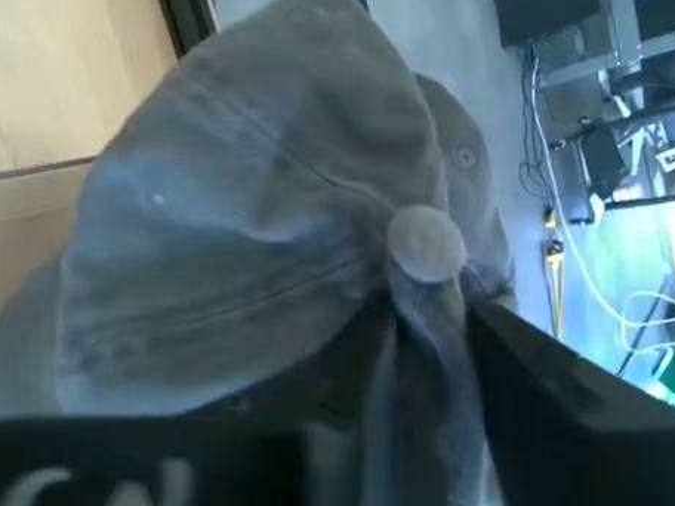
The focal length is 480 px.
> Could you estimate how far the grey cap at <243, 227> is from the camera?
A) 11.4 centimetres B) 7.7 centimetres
A) 11.4 centimetres
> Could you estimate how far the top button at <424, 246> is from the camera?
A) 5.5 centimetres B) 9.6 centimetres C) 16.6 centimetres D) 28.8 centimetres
B) 9.6 centimetres
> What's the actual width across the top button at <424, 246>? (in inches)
0.6 inches
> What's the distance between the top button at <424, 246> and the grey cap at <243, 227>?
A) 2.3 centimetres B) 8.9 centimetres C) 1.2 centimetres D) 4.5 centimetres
D) 4.5 centimetres
